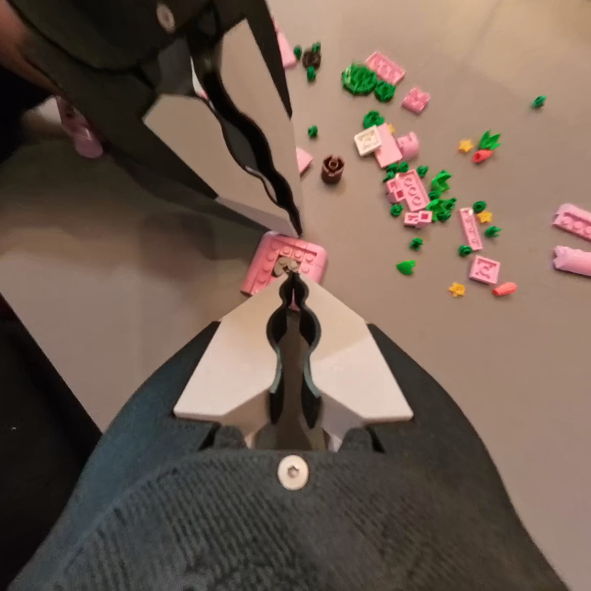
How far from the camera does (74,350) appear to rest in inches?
6.36

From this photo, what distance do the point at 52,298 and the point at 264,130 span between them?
173 mm

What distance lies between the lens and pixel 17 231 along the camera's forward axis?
0.178m

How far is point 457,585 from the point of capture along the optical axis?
37 mm

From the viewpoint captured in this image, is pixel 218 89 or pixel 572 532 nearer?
pixel 218 89

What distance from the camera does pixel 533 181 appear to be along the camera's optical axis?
0.193 m

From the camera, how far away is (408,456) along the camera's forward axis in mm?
56

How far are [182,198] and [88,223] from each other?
68 millimetres

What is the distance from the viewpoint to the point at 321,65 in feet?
0.705

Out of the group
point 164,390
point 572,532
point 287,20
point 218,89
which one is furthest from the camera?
point 287,20

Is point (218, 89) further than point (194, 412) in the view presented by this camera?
Yes

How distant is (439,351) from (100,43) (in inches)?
8.42

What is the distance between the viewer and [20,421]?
0.141m

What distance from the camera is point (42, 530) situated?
123mm

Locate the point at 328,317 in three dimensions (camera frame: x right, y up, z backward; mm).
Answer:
(13, -9, -98)

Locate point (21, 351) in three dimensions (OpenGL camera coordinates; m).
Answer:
(-0.176, -0.036, -0.163)

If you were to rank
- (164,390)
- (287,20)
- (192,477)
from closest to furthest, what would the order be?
(192,477) < (164,390) < (287,20)

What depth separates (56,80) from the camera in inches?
3.35

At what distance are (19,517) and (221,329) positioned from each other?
0.472 ft

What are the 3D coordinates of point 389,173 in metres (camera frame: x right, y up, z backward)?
(0.069, 0.088, -0.186)

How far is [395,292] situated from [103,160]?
23.6 cm

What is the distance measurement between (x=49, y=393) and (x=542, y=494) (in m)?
0.299

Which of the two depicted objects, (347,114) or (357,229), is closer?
(357,229)
